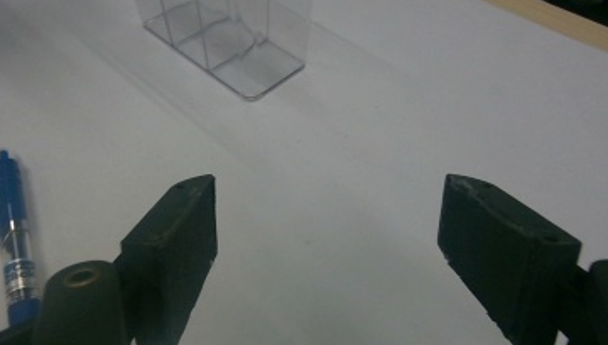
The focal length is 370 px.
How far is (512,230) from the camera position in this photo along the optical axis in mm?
75

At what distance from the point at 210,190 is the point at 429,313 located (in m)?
0.13

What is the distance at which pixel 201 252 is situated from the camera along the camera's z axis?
87mm

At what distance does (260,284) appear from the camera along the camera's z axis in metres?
0.17

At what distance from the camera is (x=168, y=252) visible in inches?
2.69

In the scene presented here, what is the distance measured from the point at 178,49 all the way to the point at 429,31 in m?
0.20

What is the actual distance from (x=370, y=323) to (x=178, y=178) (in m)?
0.13

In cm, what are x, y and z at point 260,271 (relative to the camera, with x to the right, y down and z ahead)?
(-2.1, 4.8, 17.6)

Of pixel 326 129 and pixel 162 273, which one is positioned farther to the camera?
pixel 326 129

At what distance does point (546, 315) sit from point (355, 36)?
0.863 ft

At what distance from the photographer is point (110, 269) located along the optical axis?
0.213ft

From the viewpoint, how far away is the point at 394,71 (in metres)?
0.27

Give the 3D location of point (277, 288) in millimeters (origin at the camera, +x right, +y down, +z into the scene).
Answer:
(-13, 55, 172)

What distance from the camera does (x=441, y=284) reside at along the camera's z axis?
0.18 metres

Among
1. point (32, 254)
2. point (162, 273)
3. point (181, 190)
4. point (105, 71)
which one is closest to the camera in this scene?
point (162, 273)

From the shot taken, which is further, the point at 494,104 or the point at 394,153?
the point at 494,104

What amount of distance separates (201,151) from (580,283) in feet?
0.62

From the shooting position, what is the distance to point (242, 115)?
23.6 cm

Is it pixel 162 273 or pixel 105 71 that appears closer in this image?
pixel 162 273

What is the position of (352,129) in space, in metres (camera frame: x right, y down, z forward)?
(0.030, -0.027, 0.236)

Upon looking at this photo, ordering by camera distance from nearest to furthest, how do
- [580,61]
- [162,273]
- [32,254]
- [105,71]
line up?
1. [162,273]
2. [32,254]
3. [105,71]
4. [580,61]

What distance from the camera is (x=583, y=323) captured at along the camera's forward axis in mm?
66

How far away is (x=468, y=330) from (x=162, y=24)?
10.54 inches
